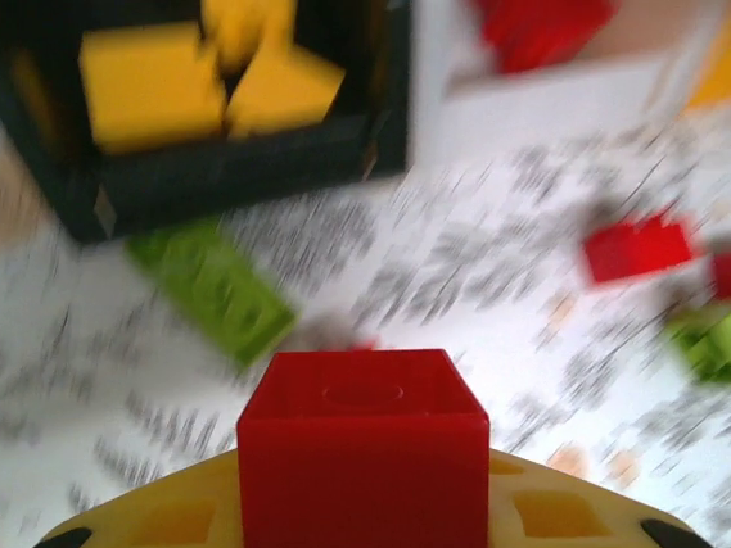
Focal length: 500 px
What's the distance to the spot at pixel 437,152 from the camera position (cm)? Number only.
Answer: 18.3
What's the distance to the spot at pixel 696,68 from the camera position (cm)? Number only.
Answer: 19.7
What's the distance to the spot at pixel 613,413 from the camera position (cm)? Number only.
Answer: 21.8
